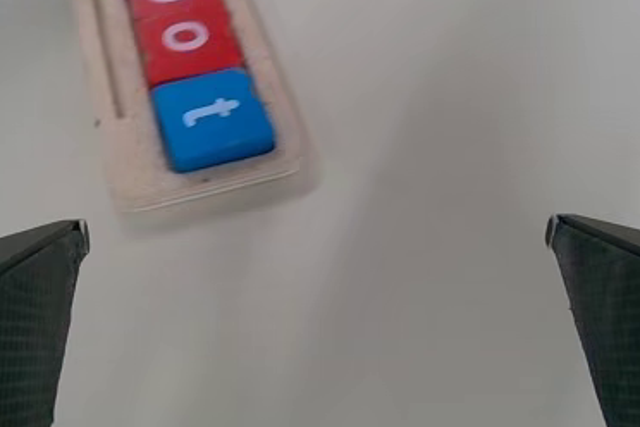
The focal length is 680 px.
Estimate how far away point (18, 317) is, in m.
0.08
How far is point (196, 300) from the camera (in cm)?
18.9
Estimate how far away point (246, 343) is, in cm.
18.1
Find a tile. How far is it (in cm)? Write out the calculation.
Position in the image: (214, 119)
Edges: (162, 131), (262, 107)
Span in the image = sqrt((262 - 162)^2 + (131 - 107)^2) = 103 px
Actual span: about 3.3 cm
Depth = focal length * actual span / span in the image = 680 * 3.3 / 103 = 21.8 cm
